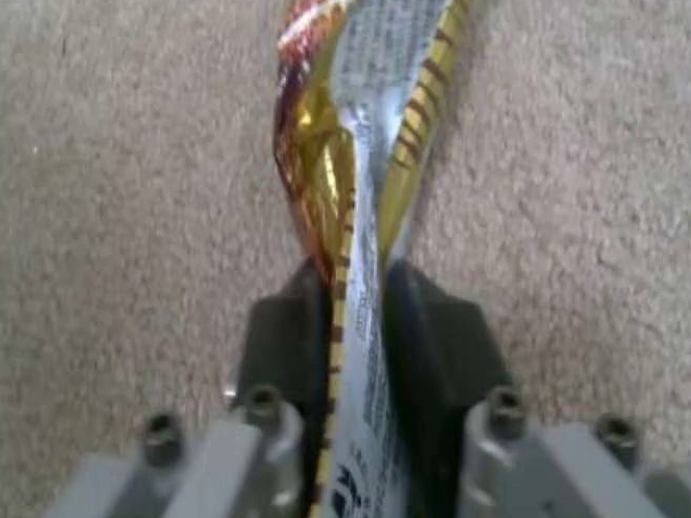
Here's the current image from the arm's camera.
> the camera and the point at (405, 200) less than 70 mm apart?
No.
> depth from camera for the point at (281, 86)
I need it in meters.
I'd estimate 0.125 m.
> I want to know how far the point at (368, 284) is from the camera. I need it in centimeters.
About 10.7 cm.
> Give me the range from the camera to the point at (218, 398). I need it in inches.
The camera is 4.7 in from the point at (218, 398).
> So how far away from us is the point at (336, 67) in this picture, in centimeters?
The depth is 12.3 cm.
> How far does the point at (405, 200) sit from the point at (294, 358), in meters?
Around 0.047 m.
